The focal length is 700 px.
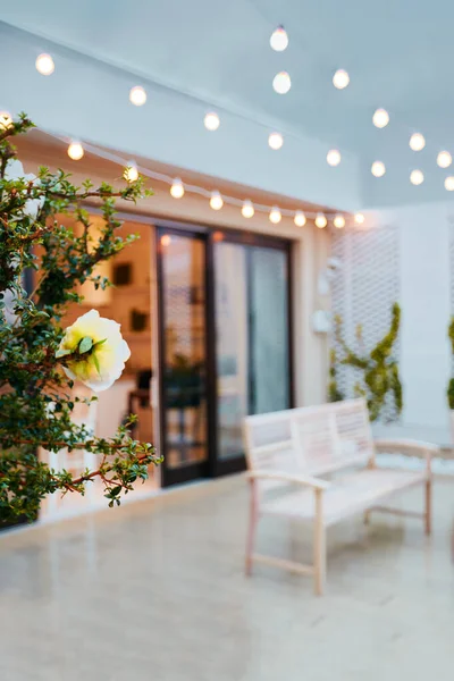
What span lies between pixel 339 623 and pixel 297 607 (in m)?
0.29

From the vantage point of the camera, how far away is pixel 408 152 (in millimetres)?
5617

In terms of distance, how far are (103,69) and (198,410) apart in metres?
3.32

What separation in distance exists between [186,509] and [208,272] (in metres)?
2.38

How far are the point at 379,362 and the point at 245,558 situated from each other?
401 centimetres

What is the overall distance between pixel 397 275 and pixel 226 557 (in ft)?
15.0

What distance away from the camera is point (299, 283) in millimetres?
8070

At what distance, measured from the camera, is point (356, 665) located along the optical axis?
297 centimetres

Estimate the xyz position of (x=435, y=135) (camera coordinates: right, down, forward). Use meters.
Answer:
(1.28, -1.26, 4.29)

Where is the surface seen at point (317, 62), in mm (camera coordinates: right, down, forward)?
(534, -1642, 4113)

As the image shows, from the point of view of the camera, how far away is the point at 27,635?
3334 millimetres

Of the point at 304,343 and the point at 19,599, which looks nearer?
the point at 19,599

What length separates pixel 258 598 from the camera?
376 centimetres

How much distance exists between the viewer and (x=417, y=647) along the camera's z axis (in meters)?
3.12

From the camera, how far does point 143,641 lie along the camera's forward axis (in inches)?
128

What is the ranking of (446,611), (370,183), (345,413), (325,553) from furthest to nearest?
(370,183) → (345,413) → (325,553) → (446,611)

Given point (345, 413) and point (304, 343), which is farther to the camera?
point (304, 343)

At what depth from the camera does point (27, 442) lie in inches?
52.1

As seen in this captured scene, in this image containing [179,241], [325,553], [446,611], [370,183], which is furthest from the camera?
[370,183]

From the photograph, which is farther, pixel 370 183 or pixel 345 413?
pixel 370 183

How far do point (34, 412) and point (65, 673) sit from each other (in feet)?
6.56

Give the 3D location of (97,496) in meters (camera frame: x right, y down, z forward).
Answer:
(-1.16, 1.40, 6.22)

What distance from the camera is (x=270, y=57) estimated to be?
4.42 m
